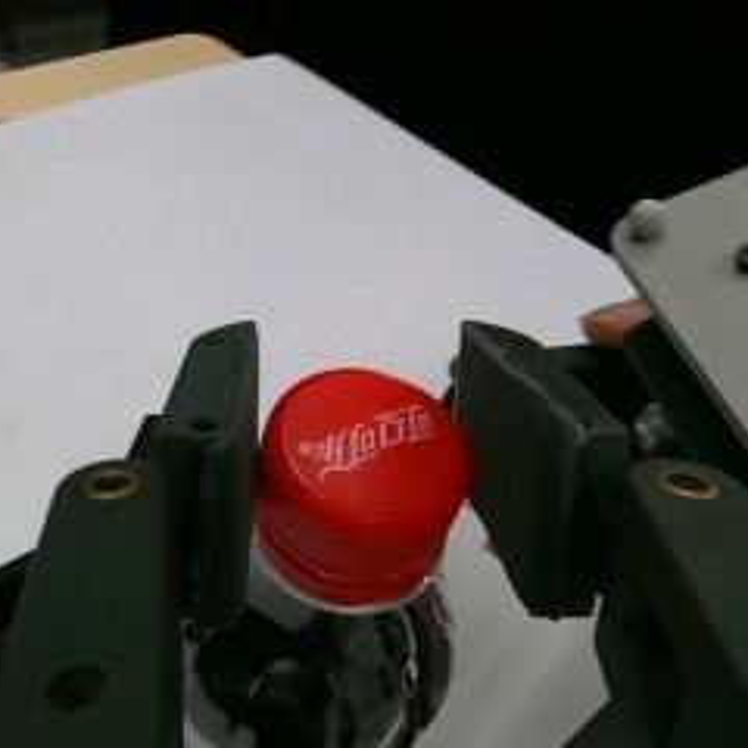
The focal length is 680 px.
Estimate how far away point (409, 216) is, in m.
0.469
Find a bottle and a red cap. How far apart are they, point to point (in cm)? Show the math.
Bottle: pixel (322, 674), depth ≈ 12.1 cm
Red cap: pixel (363, 472), depth ≈ 9.5 cm
Offset in the image plane ≈ 4.1 cm
Depth offset = 12.1 - 9.5 = 2.6 cm
Straight-line distance = sqrt(offset in the image plane^2 + depth offset^2) = sqrt(4.1^2 + 2.6^2) = 4.9 cm
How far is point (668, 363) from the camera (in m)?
0.116
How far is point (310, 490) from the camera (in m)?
0.092
